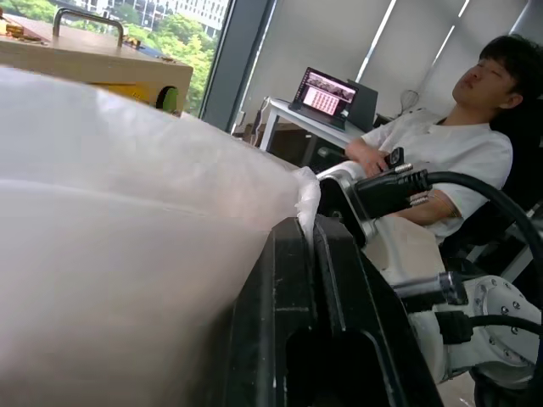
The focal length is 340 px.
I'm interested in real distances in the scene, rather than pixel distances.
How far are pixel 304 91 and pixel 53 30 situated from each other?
1312 mm

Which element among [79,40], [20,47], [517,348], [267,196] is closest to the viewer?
[267,196]

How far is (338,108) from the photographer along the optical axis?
159.8 cm

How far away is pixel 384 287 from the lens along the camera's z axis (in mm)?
66

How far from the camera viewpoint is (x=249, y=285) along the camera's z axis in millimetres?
67

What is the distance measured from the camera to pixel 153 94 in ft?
1.597

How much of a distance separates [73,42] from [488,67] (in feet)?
3.208

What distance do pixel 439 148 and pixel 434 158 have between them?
1.22 inches

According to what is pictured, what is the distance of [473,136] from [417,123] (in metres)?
0.155

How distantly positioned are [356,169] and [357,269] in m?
0.122

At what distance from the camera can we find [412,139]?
97.9 centimetres

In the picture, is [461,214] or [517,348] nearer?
[517,348]

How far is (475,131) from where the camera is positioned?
2.996 ft

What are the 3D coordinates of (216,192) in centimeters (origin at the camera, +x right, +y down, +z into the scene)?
(-1.7, -0.4, 10.2)

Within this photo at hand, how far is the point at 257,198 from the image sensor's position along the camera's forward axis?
0.103m

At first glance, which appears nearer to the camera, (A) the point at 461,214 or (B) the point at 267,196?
(B) the point at 267,196

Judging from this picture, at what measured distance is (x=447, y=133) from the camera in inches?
37.14

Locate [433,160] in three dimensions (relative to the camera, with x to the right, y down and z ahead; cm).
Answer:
(45.0, -12.9, 93.8)

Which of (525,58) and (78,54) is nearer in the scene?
(78,54)

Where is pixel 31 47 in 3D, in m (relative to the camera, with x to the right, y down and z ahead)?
(-0.230, -0.152, 0.312)

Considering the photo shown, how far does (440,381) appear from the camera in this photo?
0.788ft

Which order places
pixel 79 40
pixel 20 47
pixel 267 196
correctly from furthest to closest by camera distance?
pixel 79 40, pixel 20 47, pixel 267 196
